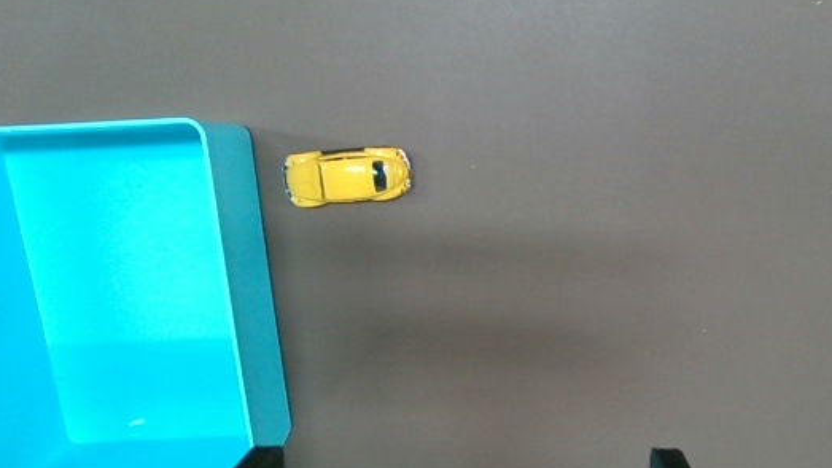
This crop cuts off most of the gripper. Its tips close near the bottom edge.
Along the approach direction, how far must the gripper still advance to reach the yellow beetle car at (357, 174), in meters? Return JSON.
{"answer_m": 0.365}
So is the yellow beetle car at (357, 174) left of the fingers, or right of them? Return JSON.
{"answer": "left"}
